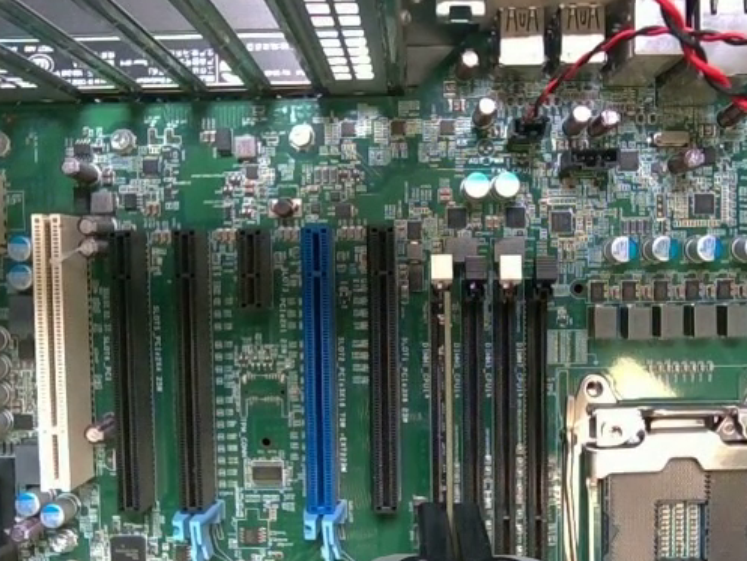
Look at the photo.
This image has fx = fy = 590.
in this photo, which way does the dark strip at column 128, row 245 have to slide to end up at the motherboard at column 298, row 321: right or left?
right
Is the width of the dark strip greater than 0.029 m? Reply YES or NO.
NO
